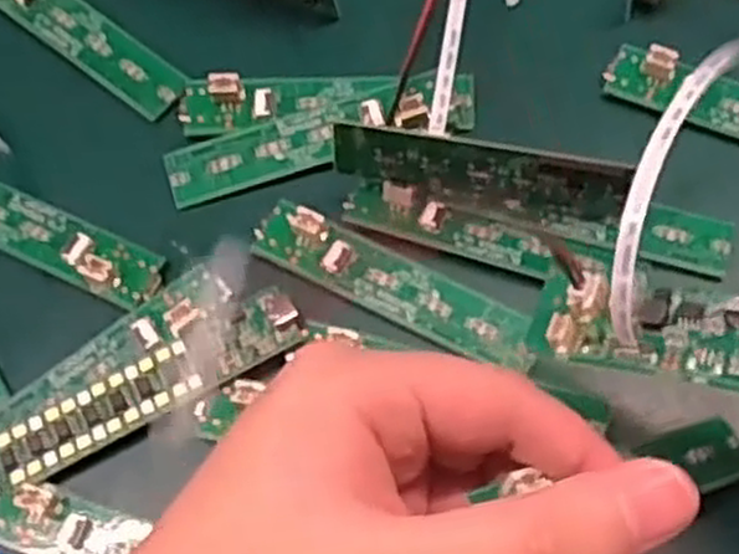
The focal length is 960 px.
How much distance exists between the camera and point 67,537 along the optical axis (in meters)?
0.24

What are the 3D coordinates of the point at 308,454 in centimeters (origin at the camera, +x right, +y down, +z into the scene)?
(-1.1, 3.2, 17.6)

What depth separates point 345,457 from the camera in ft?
0.57

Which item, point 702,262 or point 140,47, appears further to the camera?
point 140,47

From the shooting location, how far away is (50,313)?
27.2 centimetres

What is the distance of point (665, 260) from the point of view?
0.840ft

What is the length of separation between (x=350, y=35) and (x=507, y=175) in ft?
0.25

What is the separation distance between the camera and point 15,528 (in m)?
0.25

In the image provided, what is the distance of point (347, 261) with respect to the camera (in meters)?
0.26

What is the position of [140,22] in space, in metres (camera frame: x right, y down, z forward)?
(-0.069, -0.077, 0.303)

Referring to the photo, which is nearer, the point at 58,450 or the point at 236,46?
the point at 58,450

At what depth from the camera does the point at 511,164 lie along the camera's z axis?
25.0 cm

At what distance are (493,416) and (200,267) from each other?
109mm

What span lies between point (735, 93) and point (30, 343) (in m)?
0.21

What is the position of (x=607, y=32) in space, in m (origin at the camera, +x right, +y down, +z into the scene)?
(0.072, -0.073, 0.290)

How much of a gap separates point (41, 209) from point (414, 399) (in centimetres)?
14.6

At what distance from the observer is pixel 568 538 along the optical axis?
0.16 m

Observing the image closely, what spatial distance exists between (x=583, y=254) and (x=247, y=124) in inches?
4.06

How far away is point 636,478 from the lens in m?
0.16

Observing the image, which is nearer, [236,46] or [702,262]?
[702,262]
